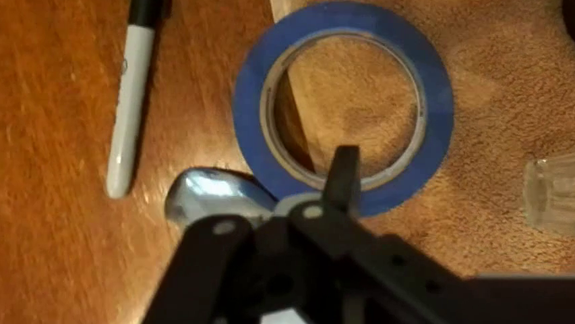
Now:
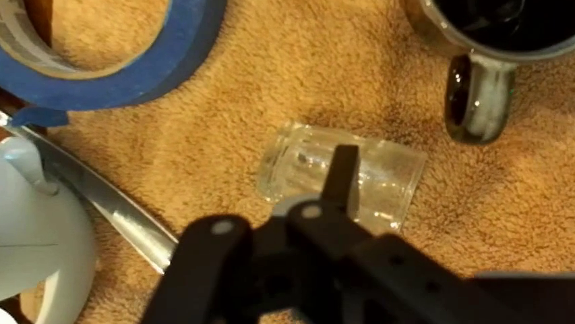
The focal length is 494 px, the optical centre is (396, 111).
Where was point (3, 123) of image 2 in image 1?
hidden
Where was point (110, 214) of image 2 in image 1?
hidden
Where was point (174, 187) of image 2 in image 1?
[453, 247]
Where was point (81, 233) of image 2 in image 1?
hidden
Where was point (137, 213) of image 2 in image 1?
hidden
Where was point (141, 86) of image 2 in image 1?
[426, 174]
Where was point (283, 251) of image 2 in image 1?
on the gripper
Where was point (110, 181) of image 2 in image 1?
hidden
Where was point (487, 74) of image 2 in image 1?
out of view
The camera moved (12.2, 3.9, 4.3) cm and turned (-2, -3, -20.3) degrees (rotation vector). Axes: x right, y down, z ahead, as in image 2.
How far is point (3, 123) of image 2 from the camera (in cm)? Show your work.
In image 1: hidden, so can't triangulate
Depth by eye ≈ 21.7 cm
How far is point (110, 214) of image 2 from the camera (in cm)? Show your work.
In image 1: hidden, so can't triangulate
Depth by eye ≈ 22.7 cm
